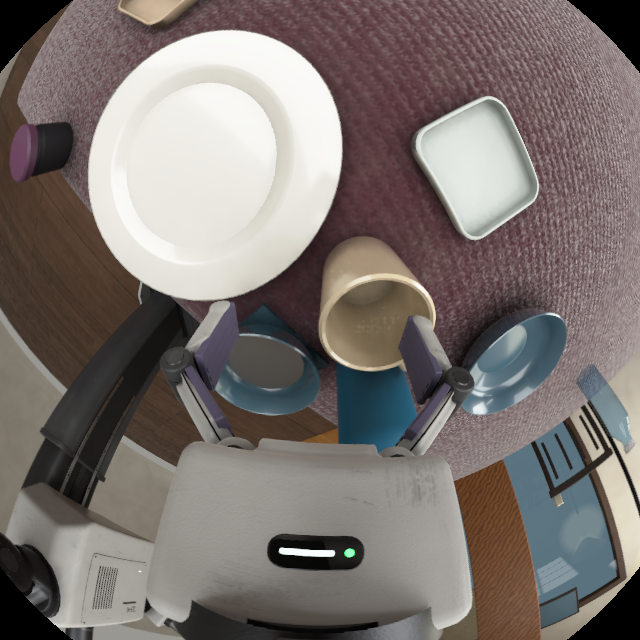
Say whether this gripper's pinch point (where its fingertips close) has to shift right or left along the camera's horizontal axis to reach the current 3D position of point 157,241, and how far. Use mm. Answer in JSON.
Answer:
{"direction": "left", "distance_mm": 162}

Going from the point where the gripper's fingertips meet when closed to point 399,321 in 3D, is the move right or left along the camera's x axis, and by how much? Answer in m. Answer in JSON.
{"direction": "right", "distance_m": 0.064}

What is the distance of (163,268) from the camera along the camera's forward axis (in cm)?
20.6

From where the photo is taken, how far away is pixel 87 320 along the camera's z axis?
1222 mm

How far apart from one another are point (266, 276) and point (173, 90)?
20.2 centimetres

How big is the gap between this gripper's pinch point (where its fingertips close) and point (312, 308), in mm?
112

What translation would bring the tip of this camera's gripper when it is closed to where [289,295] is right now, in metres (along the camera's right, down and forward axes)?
(-0.031, -0.027, 0.102)

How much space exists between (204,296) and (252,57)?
222 mm

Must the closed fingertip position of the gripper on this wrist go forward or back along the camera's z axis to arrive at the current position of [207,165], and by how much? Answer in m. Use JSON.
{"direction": "forward", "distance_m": 0.026}

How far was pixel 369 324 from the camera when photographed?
0.688ft

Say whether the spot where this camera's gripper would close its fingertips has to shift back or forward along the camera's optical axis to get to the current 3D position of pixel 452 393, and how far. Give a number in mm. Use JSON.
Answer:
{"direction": "back", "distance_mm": 51}

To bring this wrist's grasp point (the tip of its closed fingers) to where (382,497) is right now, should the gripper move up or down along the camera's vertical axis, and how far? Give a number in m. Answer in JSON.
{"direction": "down", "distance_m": 0.036}

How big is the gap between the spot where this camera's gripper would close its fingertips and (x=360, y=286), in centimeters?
10.3

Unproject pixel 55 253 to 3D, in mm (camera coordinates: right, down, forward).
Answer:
(-1819, -457, 910)

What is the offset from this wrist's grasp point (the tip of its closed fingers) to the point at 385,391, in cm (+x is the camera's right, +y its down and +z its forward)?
(5.0, 5.2, 4.0)

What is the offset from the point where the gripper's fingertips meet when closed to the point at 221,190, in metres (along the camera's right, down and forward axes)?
(-0.085, -0.114, 0.040)

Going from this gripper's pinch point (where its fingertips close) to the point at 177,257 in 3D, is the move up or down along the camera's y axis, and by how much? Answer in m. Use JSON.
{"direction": "up", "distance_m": 0.064}

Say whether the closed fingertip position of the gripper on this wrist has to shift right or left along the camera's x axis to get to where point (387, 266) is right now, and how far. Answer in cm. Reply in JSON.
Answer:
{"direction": "right", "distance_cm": 3.9}

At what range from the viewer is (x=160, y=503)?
2423 mm

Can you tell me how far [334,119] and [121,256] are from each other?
0.798 ft
